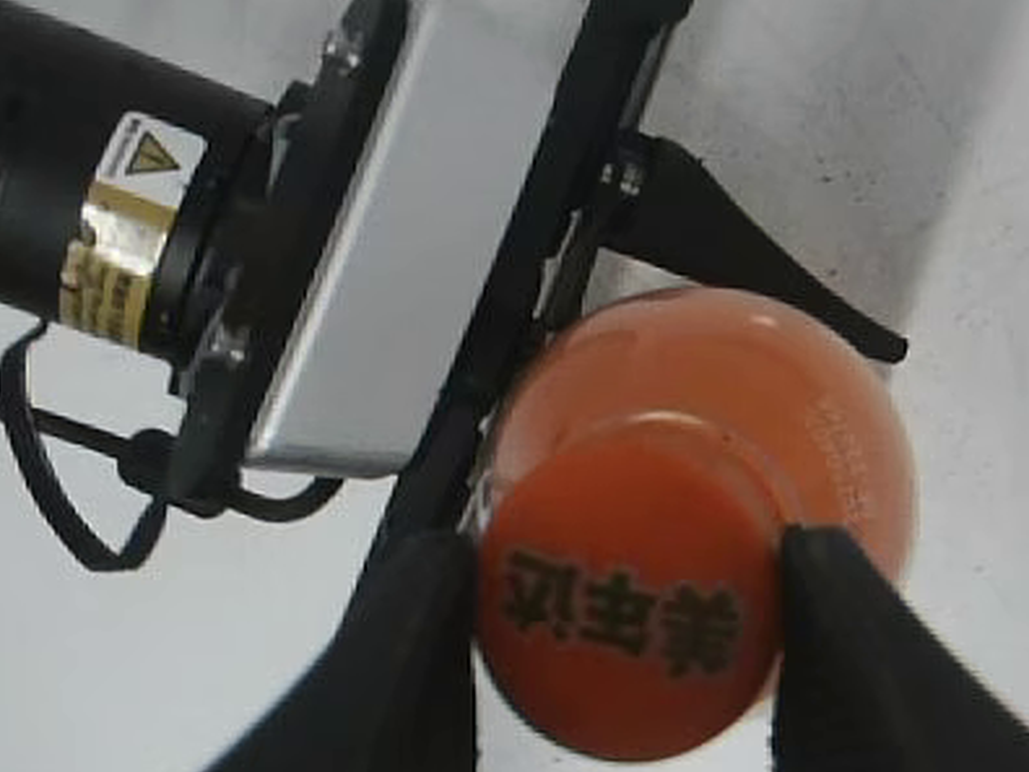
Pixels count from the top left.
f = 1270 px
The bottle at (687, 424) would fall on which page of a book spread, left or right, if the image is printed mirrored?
left

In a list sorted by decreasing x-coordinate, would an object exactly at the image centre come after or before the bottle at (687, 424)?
after

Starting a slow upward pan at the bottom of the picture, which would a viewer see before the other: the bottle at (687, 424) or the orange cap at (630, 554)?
the orange cap

